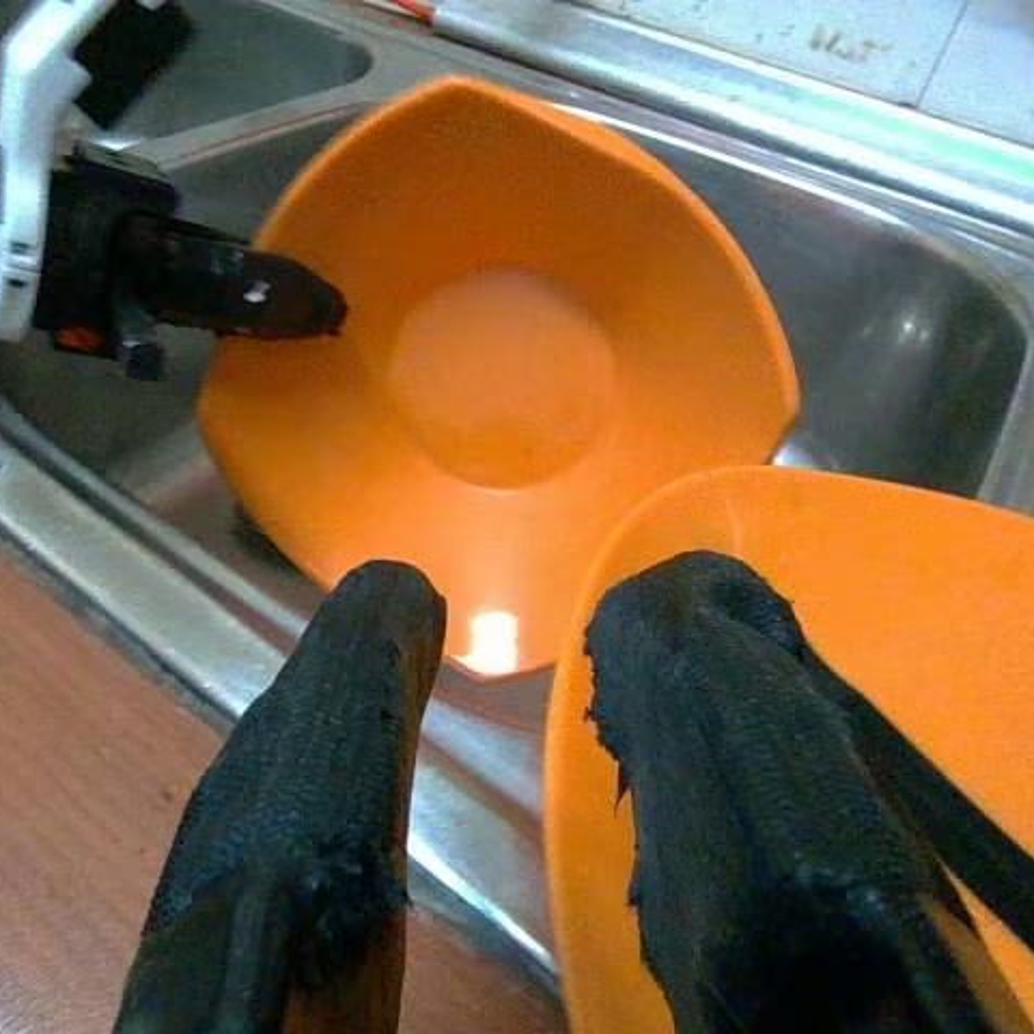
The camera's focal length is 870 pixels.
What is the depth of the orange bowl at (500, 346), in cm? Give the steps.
Actual span: about 19.6 cm
Edges: (282, 550), (678, 181)
Span in the image = sqrt((678 - 282)^2 + (550 - 181)^2) = 541 px
Depth = focal length * actual span / span in the image = 870 * 19.6 / 541 = 31.5 cm
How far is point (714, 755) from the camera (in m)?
0.069
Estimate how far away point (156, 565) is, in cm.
20.4
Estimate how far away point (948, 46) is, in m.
0.445
